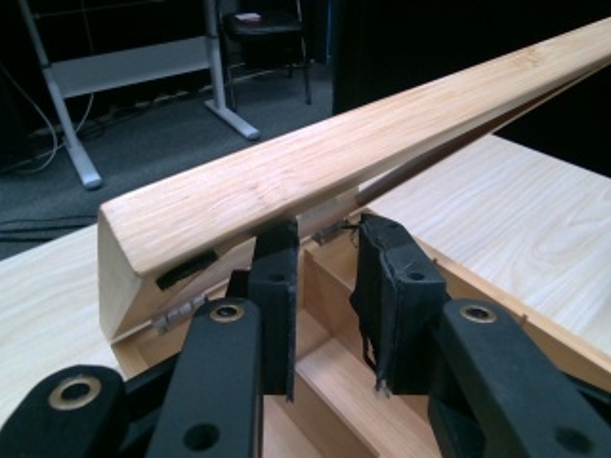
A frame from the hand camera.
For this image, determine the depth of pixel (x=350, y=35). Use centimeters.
~160.6 cm

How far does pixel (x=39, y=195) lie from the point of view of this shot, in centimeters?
~164.0 cm

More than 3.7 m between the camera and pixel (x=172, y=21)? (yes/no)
no

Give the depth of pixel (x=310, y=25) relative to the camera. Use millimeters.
~2721 mm

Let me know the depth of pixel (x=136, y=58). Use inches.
~74.7 in

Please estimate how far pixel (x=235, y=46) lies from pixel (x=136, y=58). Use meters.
~0.990 m

